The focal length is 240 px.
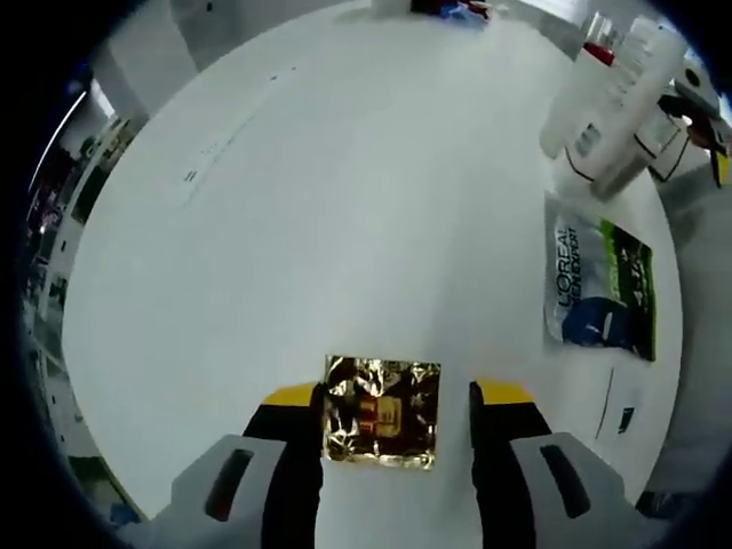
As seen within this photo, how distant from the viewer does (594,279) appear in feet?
0.430

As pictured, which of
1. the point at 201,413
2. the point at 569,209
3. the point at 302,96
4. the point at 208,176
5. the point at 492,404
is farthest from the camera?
the point at 302,96

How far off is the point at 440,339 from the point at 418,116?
0.631ft

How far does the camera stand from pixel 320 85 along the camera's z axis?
21.2cm

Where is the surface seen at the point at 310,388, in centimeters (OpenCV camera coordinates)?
(-3.5, 4.7, 9.6)

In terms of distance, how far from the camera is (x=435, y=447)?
0.110 m

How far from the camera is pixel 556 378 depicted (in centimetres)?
11.8

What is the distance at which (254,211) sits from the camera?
156mm

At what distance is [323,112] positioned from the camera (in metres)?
0.190

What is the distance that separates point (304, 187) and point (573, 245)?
20.4 centimetres

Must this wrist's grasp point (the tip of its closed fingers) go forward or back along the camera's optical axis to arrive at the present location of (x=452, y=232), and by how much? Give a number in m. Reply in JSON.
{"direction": "forward", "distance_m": 0.023}

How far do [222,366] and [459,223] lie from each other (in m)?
0.182

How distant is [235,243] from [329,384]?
119 mm

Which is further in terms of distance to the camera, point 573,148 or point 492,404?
point 573,148

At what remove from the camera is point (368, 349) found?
128 mm

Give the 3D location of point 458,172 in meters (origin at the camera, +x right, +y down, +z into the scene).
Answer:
(0.051, -0.082, 0.162)

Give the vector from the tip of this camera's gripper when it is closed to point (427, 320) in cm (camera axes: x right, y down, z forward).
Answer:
(2.3, -2.9, 0.7)

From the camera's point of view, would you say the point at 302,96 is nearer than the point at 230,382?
No

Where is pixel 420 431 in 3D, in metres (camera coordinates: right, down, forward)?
(0.017, 0.082, 0.114)

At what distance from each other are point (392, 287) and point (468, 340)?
0.052 meters

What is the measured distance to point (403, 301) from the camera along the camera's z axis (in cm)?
13.5

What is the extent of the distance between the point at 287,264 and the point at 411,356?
0.093m

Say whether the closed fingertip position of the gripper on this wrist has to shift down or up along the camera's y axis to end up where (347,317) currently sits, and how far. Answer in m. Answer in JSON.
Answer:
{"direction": "up", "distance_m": 0.031}

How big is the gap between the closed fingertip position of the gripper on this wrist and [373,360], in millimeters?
10

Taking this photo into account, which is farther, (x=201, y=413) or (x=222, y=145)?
(x=222, y=145)

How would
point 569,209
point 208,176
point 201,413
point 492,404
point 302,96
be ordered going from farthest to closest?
point 302,96 > point 208,176 > point 569,209 > point 201,413 > point 492,404

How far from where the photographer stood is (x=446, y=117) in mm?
184
